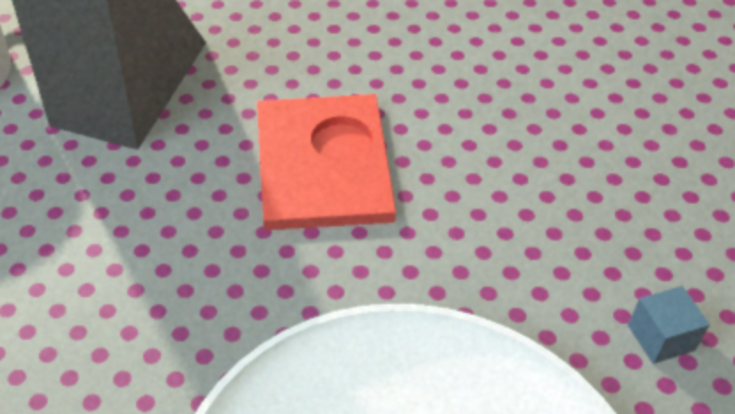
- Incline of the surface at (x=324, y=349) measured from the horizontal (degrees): 34
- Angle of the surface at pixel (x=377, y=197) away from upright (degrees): 90
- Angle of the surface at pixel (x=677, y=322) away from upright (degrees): 89
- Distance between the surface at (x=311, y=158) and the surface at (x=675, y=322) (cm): 20.9
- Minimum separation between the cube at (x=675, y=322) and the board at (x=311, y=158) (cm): 13.0
